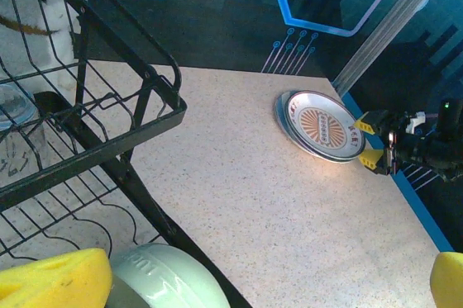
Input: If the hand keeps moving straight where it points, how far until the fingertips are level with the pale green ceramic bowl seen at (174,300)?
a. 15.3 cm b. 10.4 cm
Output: b.
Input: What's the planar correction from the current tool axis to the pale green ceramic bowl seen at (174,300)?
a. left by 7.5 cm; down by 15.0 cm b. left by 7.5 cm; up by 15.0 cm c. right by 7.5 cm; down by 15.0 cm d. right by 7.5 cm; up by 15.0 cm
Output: a.
